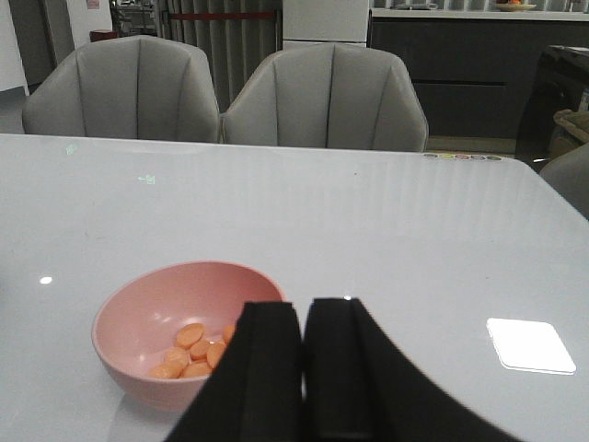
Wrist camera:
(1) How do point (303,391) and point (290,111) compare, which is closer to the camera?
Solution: Point (303,391).
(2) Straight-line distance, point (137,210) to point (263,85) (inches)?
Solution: 23.8 inches.
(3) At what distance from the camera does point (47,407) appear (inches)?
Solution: 12.6 inches.
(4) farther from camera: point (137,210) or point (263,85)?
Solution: Point (263,85).
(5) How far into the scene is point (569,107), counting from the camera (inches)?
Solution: 65.4 inches.
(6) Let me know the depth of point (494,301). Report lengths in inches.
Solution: 17.2 inches.
